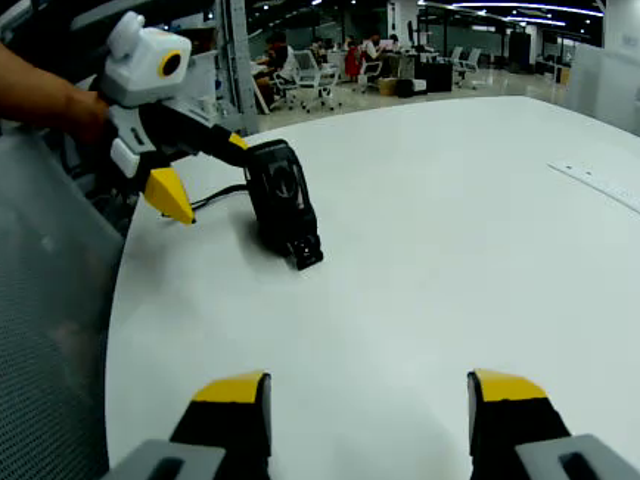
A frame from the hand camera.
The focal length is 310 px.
**Does pixel (503, 109) appear deeper in the image than the tape measure @ (283, 200)?**
Yes.

**How do pixel (482, 226) and pixel (530, 0) compare, which is closer to the camera?**
Pixel (482, 226) is the nearer one.

**Pixel (490, 6) — depth, in cm? A rough figure will do.**
434 centimetres or so.

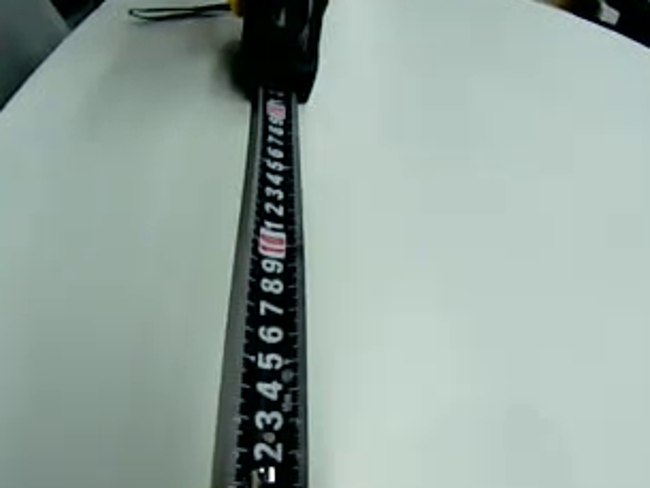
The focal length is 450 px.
**Does pixel (514, 299) appear deeper in the image than the case @ (280, 7)?**
No.

**How do the blade @ (267, 297) and pixel (388, 469) compare, which is closer to the camera?**
Pixel (388, 469) is the nearer one.

**Pixel (175, 135) — depth, in cm? A rough figure will do.**
23 centimetres or so.

